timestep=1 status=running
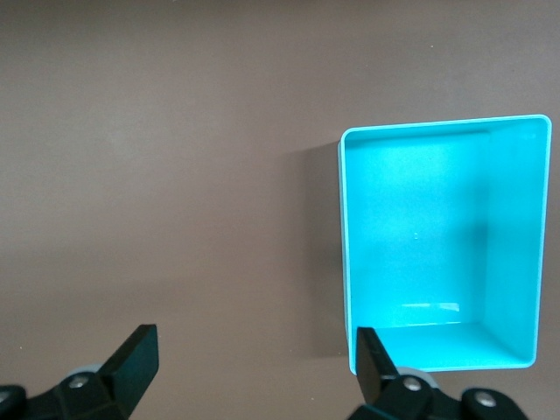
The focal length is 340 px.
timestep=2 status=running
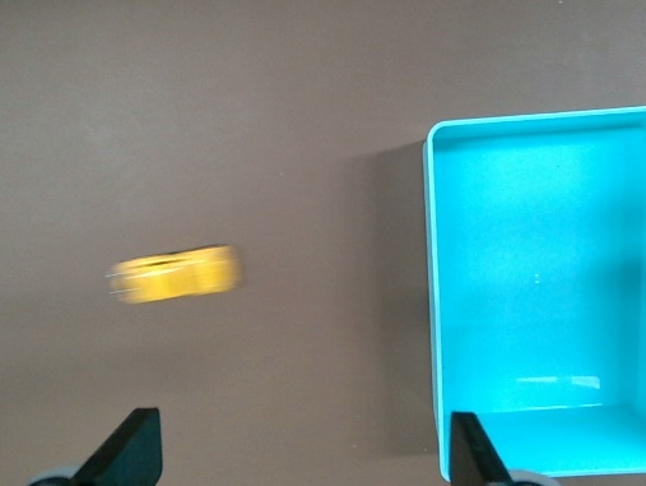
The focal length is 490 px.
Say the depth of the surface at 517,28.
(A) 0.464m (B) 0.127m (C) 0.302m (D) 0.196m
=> A
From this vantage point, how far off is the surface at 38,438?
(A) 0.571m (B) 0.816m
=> A
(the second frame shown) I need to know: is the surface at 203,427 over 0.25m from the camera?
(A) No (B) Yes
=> B
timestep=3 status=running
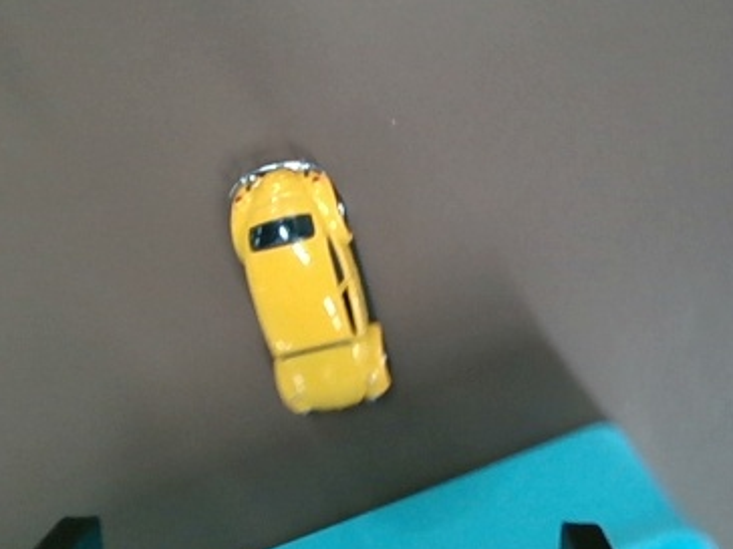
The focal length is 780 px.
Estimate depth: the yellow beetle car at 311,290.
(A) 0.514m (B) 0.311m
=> B
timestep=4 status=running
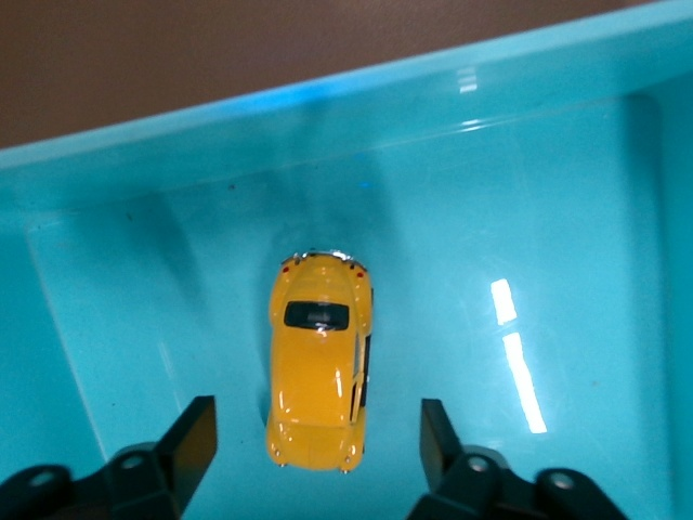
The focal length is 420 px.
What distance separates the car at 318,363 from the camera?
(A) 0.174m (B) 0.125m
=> A
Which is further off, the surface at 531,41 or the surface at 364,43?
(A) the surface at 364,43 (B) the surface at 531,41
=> A
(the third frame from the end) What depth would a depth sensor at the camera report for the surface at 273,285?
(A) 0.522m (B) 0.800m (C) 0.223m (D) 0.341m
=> A
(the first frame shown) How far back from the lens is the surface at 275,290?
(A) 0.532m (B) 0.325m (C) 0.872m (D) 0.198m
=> A
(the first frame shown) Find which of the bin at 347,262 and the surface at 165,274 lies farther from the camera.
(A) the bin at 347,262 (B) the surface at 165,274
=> B
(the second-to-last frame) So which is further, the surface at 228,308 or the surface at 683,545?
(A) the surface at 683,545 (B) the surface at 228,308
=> B
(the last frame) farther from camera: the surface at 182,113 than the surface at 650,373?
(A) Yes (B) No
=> B
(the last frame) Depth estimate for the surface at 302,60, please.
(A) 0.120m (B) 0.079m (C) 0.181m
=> C
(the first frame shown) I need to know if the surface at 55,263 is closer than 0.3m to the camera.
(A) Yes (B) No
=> B
